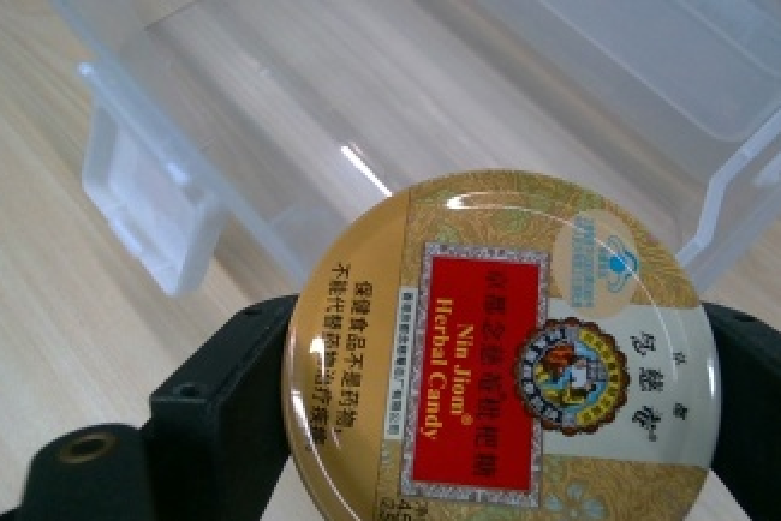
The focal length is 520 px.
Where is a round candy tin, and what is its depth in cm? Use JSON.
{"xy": [503, 392], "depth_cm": 6.9}
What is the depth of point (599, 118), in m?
0.303
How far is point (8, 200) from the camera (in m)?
0.262
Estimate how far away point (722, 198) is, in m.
0.158
